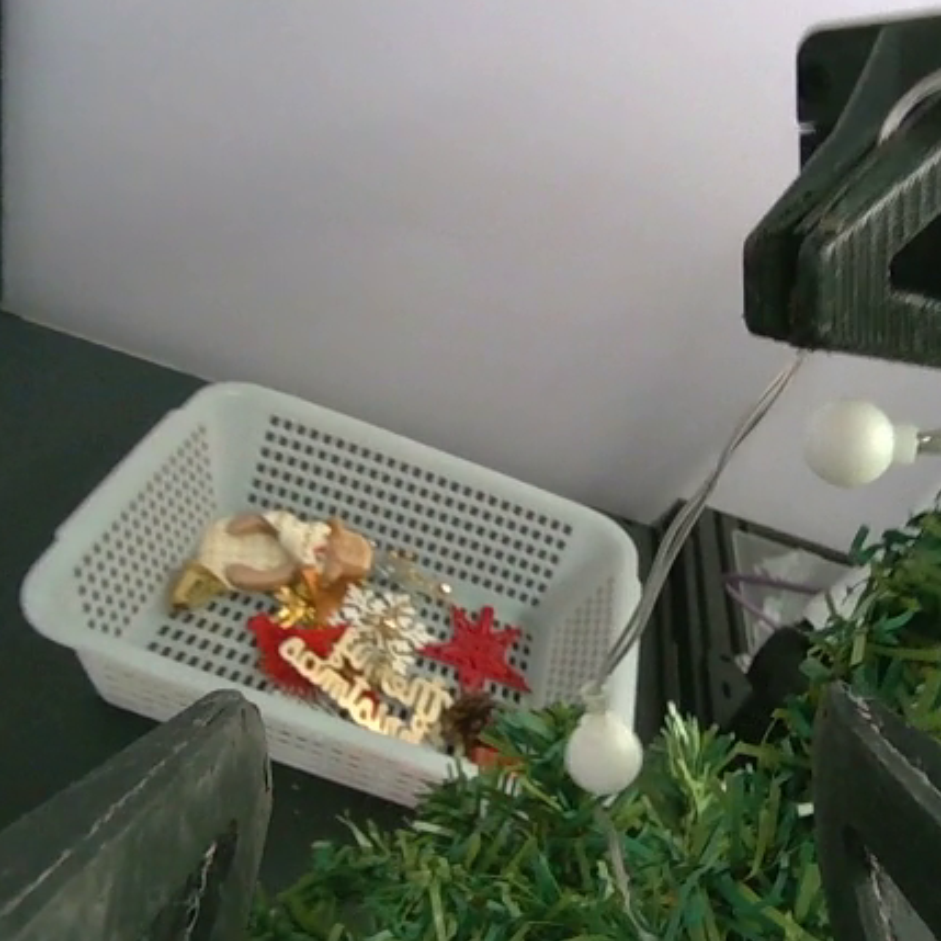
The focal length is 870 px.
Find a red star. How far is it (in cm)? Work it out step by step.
Position in the image: (477, 650)
Opposite edges: (451, 627), (527, 690)
Apparent size = √((527 - 451)² + (690 - 627)²) = 99 px
Physical size ≈ 7.4 cm
Distance from the camera = focal length · physical size / apparent size = 870 · 7.4 / 99 = 65.0 cm
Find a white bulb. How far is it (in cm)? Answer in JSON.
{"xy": [856, 441], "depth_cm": 14.5}
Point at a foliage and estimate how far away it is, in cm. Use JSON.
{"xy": [501, 874], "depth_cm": 19.4}
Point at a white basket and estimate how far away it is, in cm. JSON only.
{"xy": [516, 547], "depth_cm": 68.1}
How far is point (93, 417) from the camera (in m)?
0.71
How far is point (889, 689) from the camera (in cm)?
12.7
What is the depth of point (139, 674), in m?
0.45
